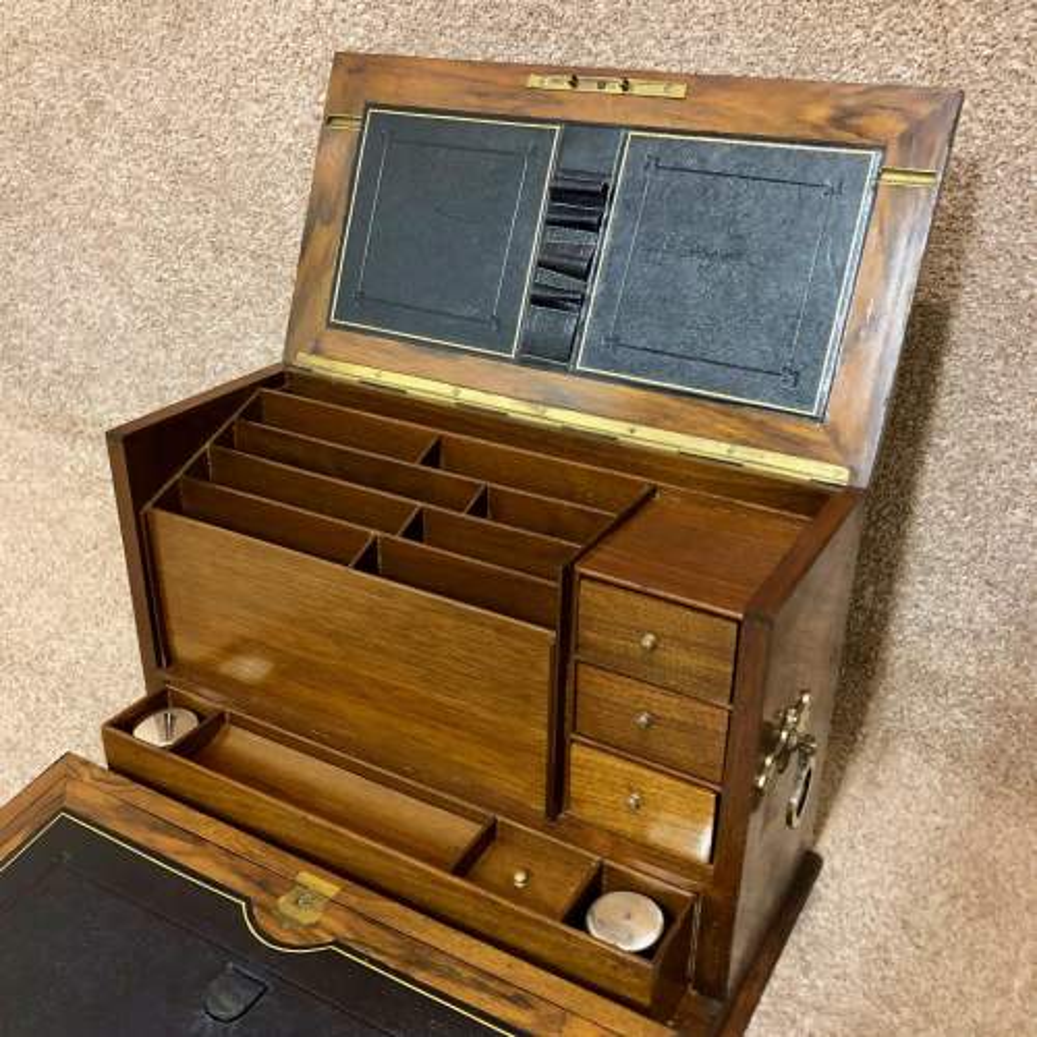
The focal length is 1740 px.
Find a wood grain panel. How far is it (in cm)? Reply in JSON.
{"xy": [361, 662], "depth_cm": 104.1}
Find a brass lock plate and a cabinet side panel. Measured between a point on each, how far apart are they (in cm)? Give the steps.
Brass lock plate: pixel (305, 901), depth: about 97.5 cm
Cabinet side panel: pixel (780, 689), depth: about 94.5 cm
Gap across the image: about 28.8 cm
Depth gap = 97.5 - 94.5 = 3.0 cm
Distance = sqrt(gap across the image^2 + depth gap^2) = sqrt(28.8^2 + 3.0^2) = 29.0 cm
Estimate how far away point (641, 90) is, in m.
1.075
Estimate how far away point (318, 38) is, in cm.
138.8
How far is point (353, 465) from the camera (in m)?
1.115
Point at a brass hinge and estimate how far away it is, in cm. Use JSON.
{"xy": [581, 419], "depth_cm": 109.1}
